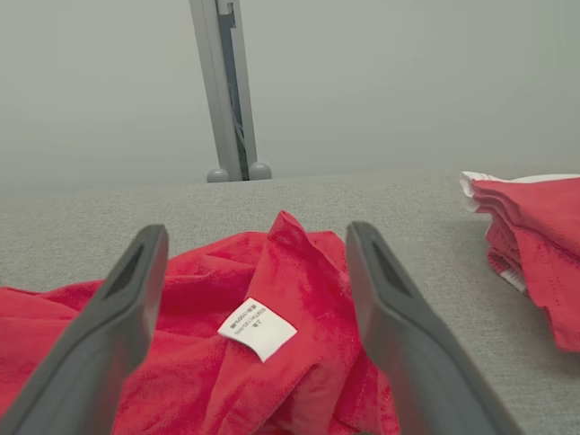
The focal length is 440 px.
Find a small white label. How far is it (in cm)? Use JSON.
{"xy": [253, 326], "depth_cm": 20.8}
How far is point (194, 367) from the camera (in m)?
0.21
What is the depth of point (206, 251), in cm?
28.1
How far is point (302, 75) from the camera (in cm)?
69.3
